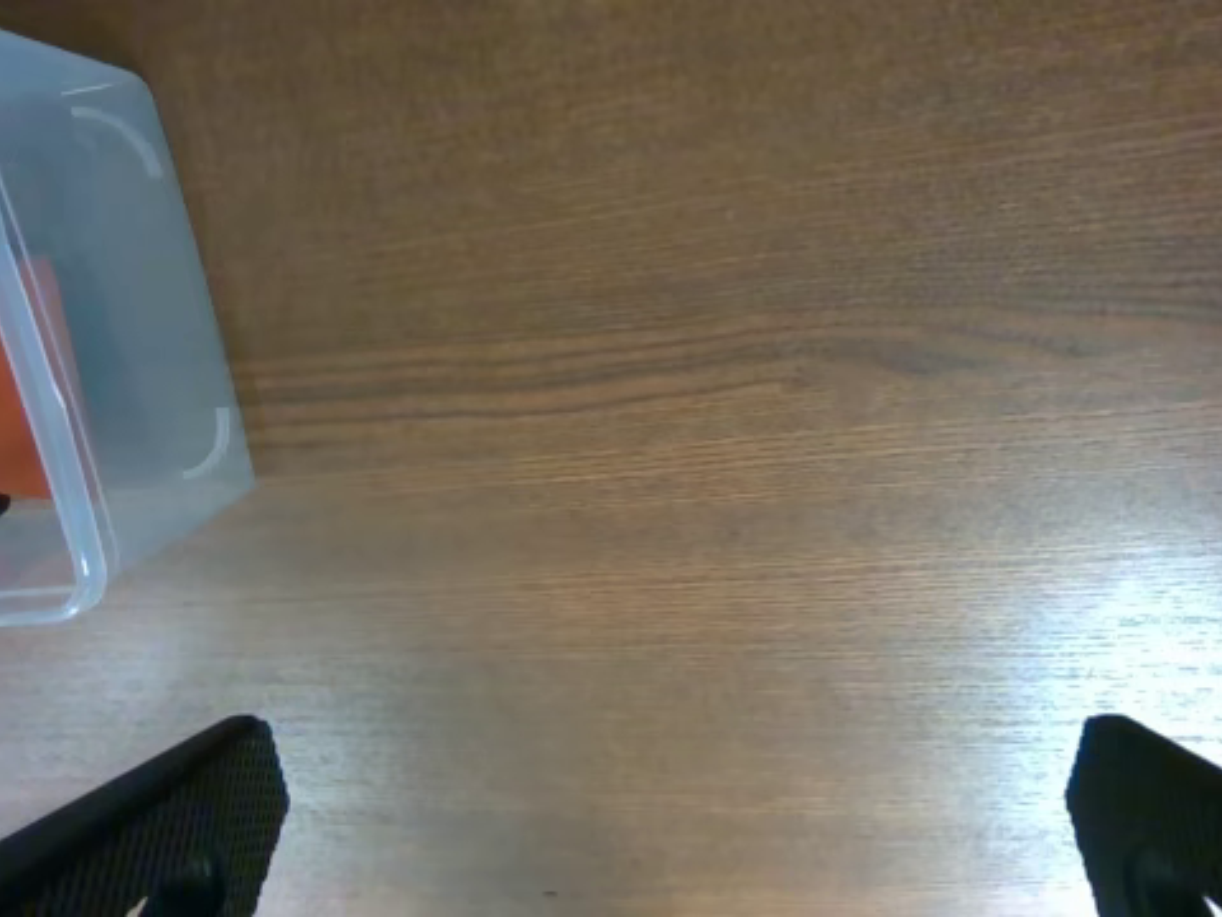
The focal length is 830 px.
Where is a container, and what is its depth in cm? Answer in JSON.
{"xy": [14, 151], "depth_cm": 23.7}
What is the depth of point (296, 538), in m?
0.351
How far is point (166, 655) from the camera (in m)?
0.380
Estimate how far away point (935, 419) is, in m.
0.295
